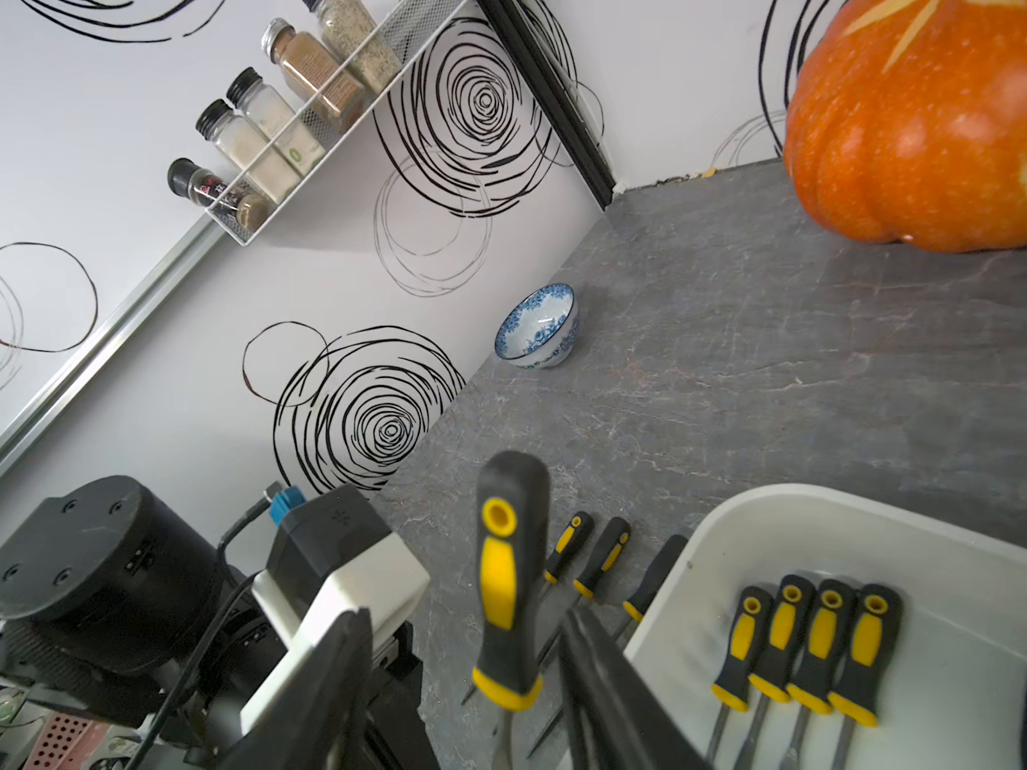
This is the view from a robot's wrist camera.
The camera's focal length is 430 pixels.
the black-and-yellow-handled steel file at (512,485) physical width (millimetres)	14
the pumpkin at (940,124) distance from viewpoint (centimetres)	23.9
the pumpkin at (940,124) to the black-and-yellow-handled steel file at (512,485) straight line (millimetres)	332
